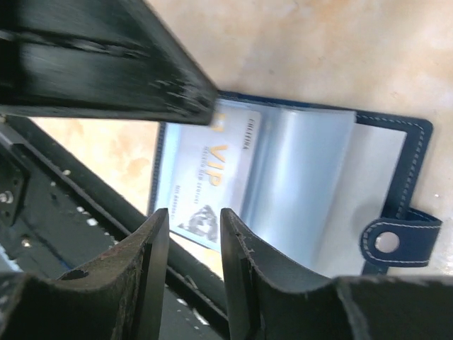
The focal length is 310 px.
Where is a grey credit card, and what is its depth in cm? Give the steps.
Position in the image: (216, 148)
Endpoints: (196, 241), (224, 105)
Apparent size = √((224 - 196)² + (241 - 105)²) = 139 px
Actual size ≈ 9.4 cm
Distance from the camera = focal length × actual size / apparent size = 310 × 9.4 / 139 = 21.0 cm
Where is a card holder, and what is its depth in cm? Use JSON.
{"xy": [399, 222], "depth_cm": 12.9}
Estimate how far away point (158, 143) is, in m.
0.226
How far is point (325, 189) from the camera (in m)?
0.152
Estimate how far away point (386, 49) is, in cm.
15.1
